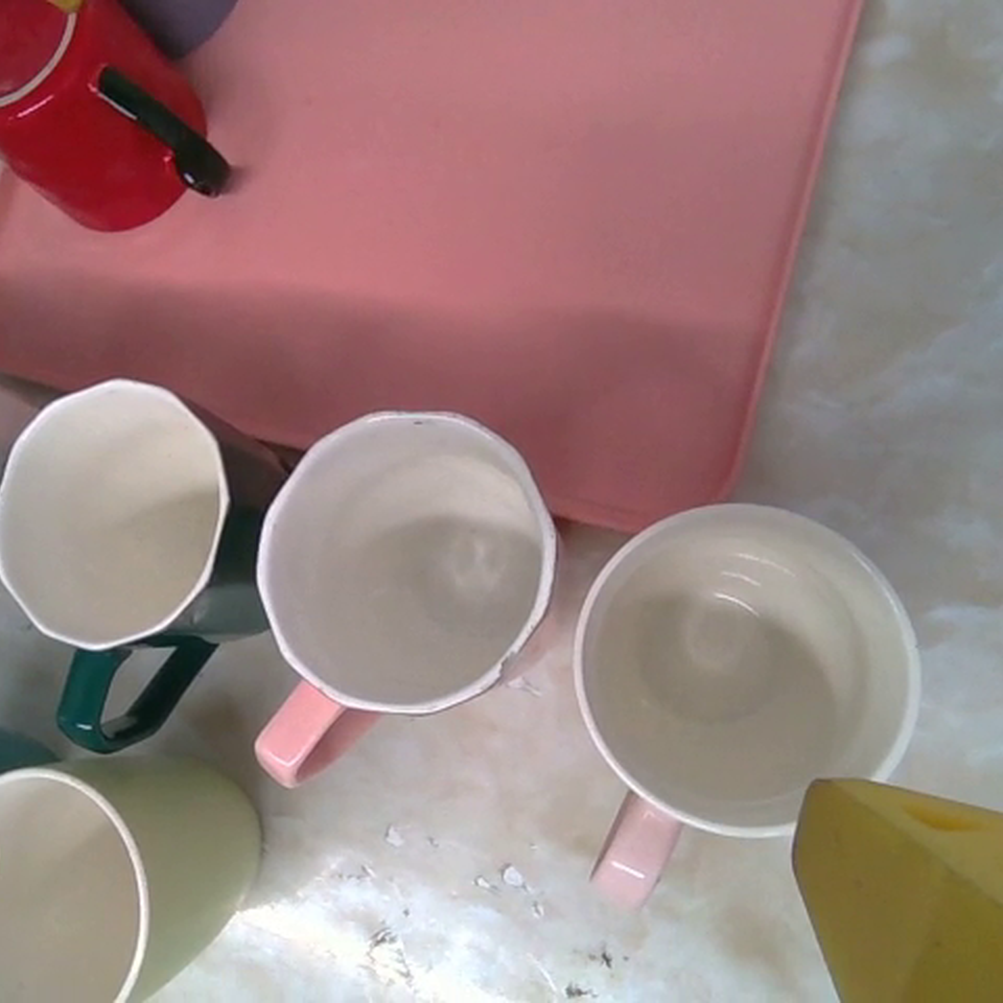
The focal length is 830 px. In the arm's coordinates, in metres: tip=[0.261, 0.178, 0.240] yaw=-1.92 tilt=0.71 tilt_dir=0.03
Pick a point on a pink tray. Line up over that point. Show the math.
Pink tray: pixel (517, 218)
Where the gripper would land: (576, 720)
Error right in the picture ≈ -0.014 m
Error up in the picture ≈ 0.205 m
Picture right, in the arm's axes = (cos(yaw), sin(yaw)) = (cos(-1.92), sin(-1.92)) = (-0.342, -0.940)
Picture up, in the arm's axes = (-sin(yaw), cos(yaw)) = (0.940, -0.342)
Move = error right × picture right + error up × picture up = -0.014 × (-0.342, -0.940) + 0.205 × (0.940, -0.342) = (0.197, -0.057) m
Target = tip + move = (0.261, 0.178) + (0.197, -0.057) = (0.458, 0.121) m
Length of the move = √(0.197² + (-0.057)²) = 0.205 m
Lined up already (within 0.02 m)? 0.205 ≥ 0.02, so no
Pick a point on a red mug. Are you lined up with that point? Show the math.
Red mug: pixel (70, 95)
Where the gripper would land: (576, 720)
Error right in the picture ≈ -0.181 m
Error up in the picture ≈ 0.247 m
Picture right, in the arm's axes = (cos(yaw), sin(yaw)) = (cos(-1.92), sin(-1.92)) = (-0.342, -0.940)
Picture up, in the arm's axes = (-sin(yaw), cos(yaw)) = (0.940, -0.342)
Move = error right × picture right + error up × picture up = -0.181 × (-0.342, -0.940) + 0.247 × (0.940, -0.342) = (0.294, 0.086) m
Target = tip + move = (0.261, 0.178) + (0.294, 0.086) = (0.555, 0.264) m
Length of the move = √(0.294² + 0.086²) = 0.306 m
Lined up (within 0.02 m)? 0.306 ≥ 0.02, so no
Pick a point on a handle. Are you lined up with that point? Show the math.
Handle: pixel (312, 730)
Where the gripper would land: (576, 720)
Error right in the picture ≈ -0.065 m
Error up in the picture ≈ 0.001 m
Picture right, in the arm's axes = (cos(yaw), sin(yaw)) = (cos(-1.92), sin(-1.92)) = (-0.342, -0.940)
Picture up, in the arm's axes = (-sin(yaw), cos(yaw)) = (0.940, -0.342)
Move = error right × picture right + error up × picture up = -0.065 × (-0.342, -0.940) + 0.001 × (0.940, -0.342) = (0.023, 0.061) m
Target = tip + move = (0.261, 0.178) + (0.023, 0.061) = (0.284, 0.239) m
Length of the move = √(0.023² + 0.061²) = 0.065 m
Lined up (within 0.02 m)? 0.065 ≥ 0.02, so no
